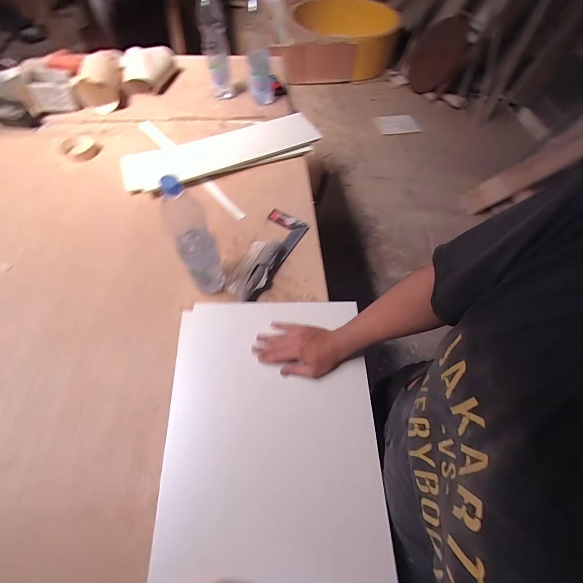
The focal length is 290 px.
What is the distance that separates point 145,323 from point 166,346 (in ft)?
0.26

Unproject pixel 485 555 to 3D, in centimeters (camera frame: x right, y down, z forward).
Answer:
(13.7, 18.5, 20.3)

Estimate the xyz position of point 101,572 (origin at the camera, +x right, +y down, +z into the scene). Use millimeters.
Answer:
(-317, 468, 480)

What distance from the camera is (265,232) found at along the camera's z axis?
86.6 cm

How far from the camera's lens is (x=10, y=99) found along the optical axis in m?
1.03

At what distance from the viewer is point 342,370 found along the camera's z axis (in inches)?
23.70

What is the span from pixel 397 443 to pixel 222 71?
4.574ft

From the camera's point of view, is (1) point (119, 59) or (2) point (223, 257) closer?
(2) point (223, 257)

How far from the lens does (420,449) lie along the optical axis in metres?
0.35

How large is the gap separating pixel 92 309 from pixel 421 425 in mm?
727

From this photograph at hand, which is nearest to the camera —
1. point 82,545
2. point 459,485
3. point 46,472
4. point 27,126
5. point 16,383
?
point 459,485

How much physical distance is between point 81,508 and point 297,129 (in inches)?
49.69

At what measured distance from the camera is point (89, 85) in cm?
104.7

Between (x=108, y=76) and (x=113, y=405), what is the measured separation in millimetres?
1253

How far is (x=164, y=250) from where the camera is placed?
777 millimetres

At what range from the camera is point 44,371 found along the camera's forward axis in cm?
61.5

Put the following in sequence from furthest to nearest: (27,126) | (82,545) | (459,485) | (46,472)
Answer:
(27,126)
(46,472)
(82,545)
(459,485)

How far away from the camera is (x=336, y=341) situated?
53.8 centimetres

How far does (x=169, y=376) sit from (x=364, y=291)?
1.35 m

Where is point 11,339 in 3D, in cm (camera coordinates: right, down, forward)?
(-62.5, 10.6, 64.2)

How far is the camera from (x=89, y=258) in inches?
30.82

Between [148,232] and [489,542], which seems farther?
[148,232]

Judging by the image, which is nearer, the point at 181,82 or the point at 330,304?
the point at 330,304
